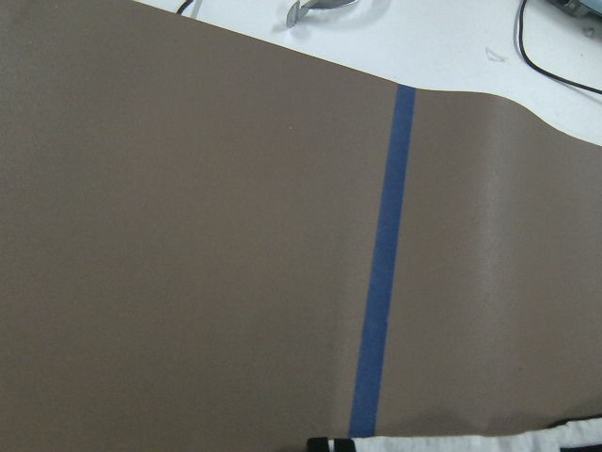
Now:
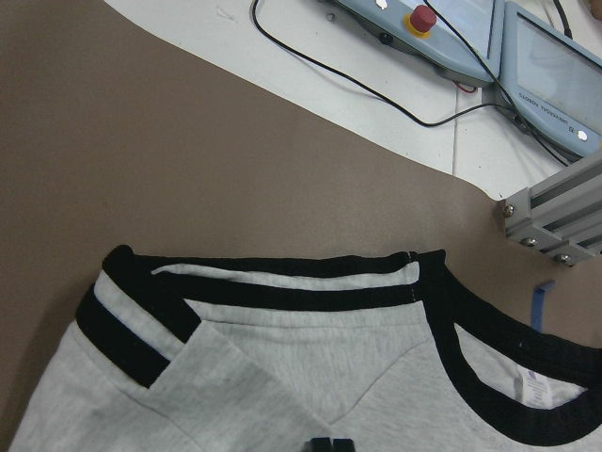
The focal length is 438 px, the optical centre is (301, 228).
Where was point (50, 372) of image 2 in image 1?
out of view
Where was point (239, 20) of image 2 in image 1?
[510, 60]
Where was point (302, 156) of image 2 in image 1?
out of view
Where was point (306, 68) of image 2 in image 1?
[584, 98]
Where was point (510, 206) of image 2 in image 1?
out of view
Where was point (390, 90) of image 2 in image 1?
out of view
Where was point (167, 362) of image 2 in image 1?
out of view
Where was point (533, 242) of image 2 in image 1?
out of view
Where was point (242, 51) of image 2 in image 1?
[523, 94]
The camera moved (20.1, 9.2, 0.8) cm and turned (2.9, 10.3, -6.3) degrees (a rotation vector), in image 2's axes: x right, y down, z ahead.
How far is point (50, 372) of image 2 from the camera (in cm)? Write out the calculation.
Same point in image 1: out of view, so can't triangulate
Depth by eye ~ 16.5 cm
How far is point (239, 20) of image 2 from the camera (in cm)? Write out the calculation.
Same point in image 1: (510, 60)
Lens distortion: small
Without the rotation = (510, 60) rotated by (-2.9, -10.3, 6.3) degrees = (432, 113)
Shift in x = 432 - 239 = 193 px
Pixels from centre = 432 - 301 = 131 px
Depth = (focal length * move right - pixels from centre * move ahead) / shift = (438 * 20.1 - 131 * 0.8) / 193 = (8803.8 - 104.8) / 193 = 8699 / 193 = 45.1 cm
